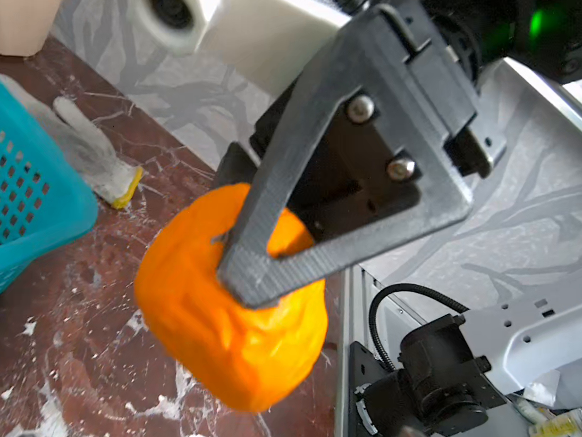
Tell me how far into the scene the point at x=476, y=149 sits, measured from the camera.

about 13.4 centimetres

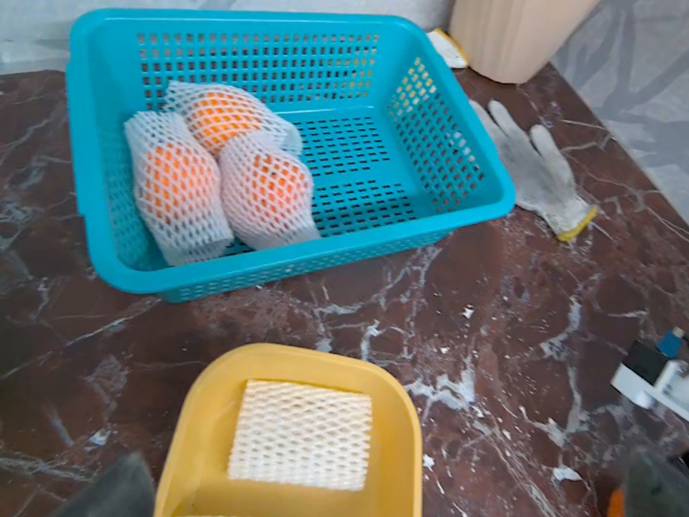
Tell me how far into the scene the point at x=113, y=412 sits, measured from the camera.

about 37.6 centimetres

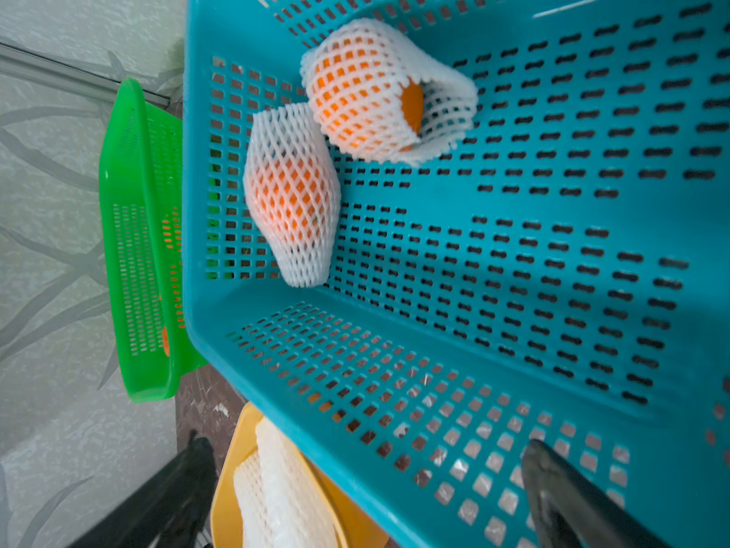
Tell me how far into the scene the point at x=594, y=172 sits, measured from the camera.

about 15.5 centimetres

